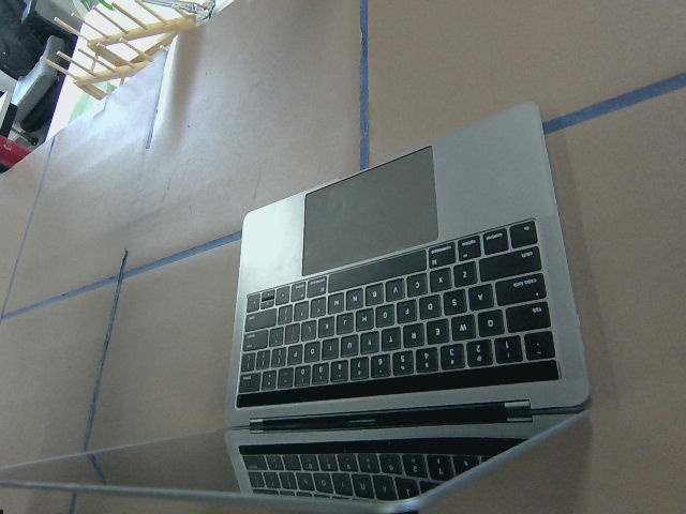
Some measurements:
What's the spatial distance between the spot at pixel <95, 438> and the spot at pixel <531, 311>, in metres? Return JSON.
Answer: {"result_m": 0.511}
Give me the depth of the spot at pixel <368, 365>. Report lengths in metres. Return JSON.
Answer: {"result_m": 0.368}
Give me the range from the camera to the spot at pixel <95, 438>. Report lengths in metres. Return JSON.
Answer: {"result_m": 0.570}
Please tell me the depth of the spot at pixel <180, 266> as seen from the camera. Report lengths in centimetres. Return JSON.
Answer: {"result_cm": 58.2}
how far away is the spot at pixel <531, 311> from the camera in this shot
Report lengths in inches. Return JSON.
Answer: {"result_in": 12.1}
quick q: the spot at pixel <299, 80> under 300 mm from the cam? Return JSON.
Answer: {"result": false}
